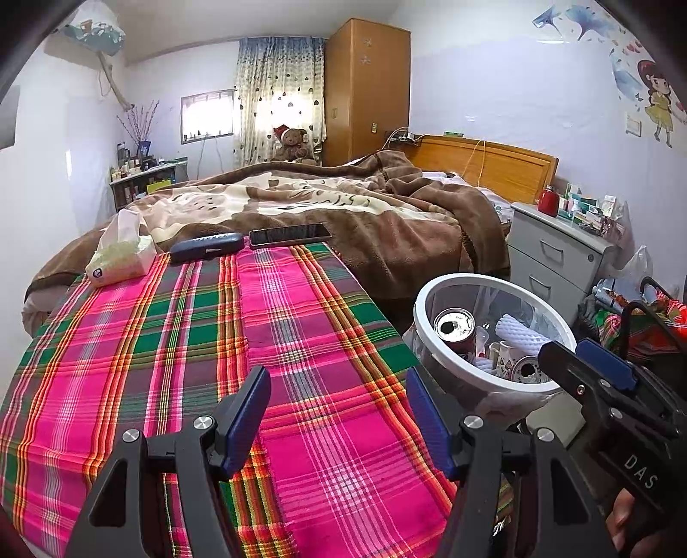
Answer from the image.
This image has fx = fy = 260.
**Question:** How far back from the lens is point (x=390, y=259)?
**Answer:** Roughly 744 mm from the viewpoint.

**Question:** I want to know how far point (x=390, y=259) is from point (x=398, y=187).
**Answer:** They're about 577 mm apart.

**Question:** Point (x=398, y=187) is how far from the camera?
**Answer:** Looks like 1130 mm.

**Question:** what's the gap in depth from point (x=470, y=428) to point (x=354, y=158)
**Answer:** Approximately 1856 mm.

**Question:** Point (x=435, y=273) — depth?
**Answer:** 799 mm.

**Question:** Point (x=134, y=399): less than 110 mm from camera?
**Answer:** nope

